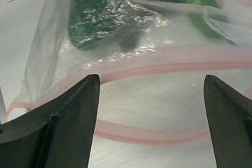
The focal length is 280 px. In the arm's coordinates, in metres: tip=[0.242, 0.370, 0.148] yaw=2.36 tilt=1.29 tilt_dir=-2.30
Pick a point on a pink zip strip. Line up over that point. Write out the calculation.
Pink zip strip: at (208, 58)
Spot straight below the gripper: (173, 120)
Gap right in the picture ≈ 0.036 m
Gap up in the picture ≈ 0.042 m
Picture right, in the arm's axes = (cos(yaw), sin(yaw)) = (cos(2.36), sin(2.36)) = (-0.710, 0.704)
Picture up, in the arm's axes = (-sin(yaw), cos(yaw)) = (-0.704, -0.710)
Move = gap right * picture right + gap up * picture up = 0.036 * (-0.710, 0.704) + 0.042 * (-0.704, -0.710) = (-0.055, -0.004) m
Goal = tip + move = (0.242, 0.370) + (-0.055, -0.004) = (0.187, 0.366) m
Distance to move = sqrt((-0.055)^2 + (-0.004)^2) = 0.055 m
Lined up already (within 0.02 m)? 0.055 >= 0.02, so no
